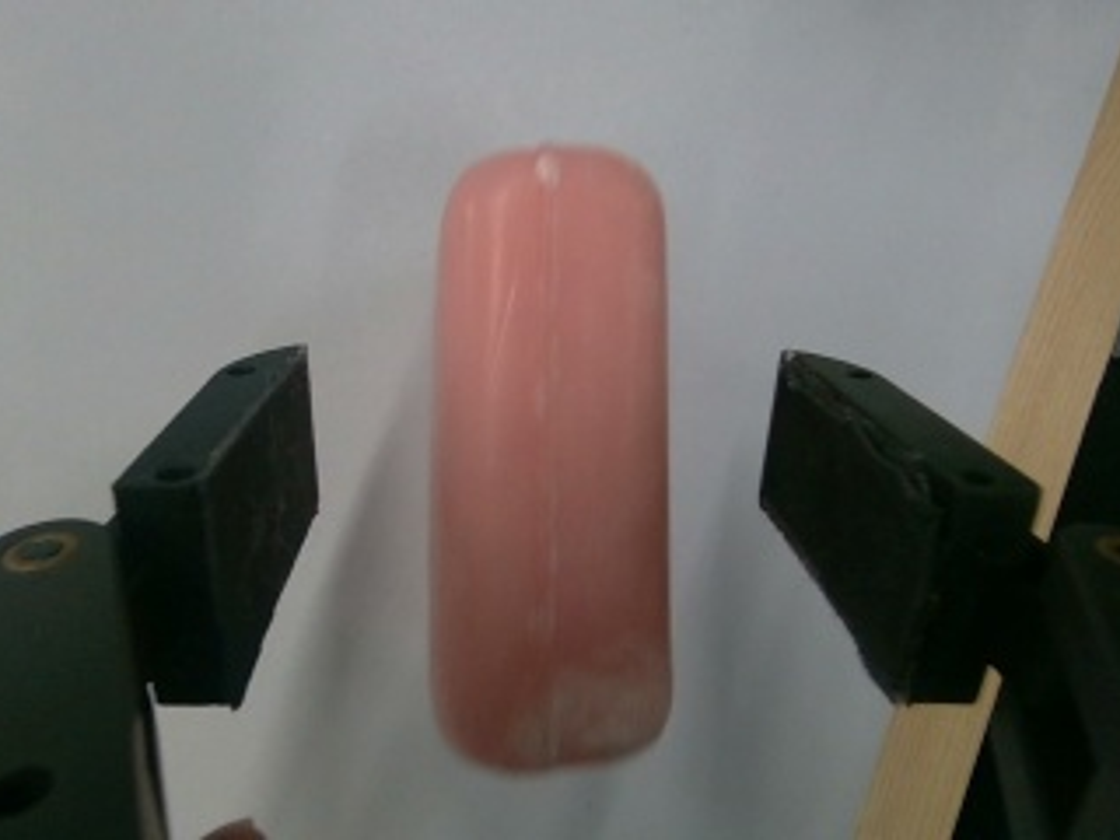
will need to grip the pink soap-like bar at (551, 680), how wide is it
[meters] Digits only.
0.029
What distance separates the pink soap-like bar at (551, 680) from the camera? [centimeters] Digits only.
8.8
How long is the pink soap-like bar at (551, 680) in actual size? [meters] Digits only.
0.075
